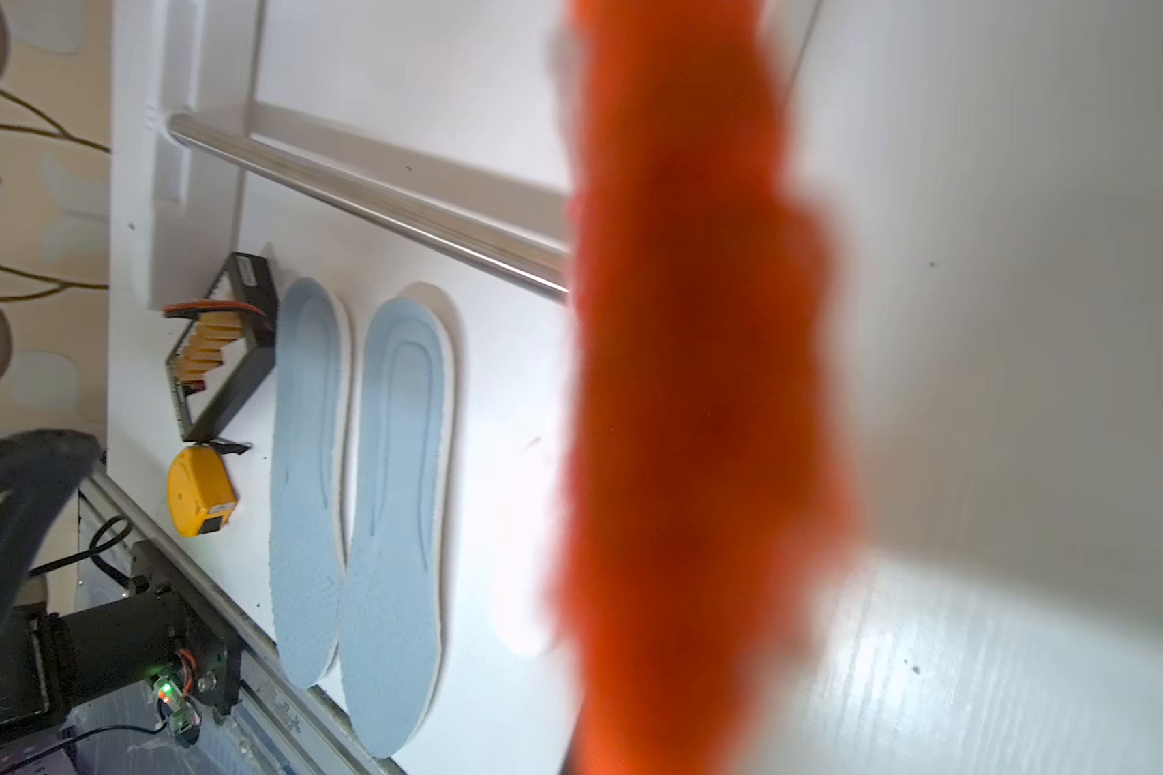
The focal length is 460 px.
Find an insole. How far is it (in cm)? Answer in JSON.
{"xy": [389, 594], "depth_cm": 25.7}
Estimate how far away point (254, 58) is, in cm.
30.9
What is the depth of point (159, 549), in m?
0.419
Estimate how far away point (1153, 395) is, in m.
0.112
